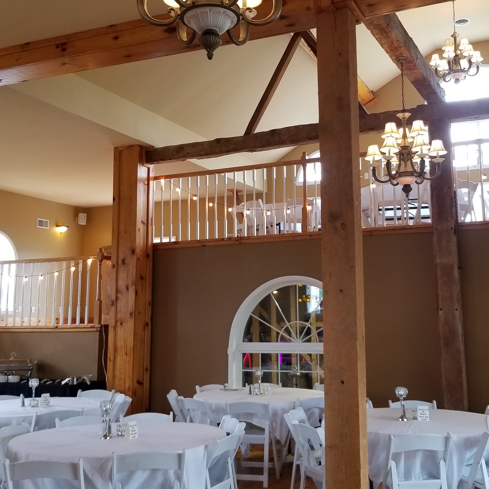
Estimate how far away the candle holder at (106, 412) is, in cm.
464.2
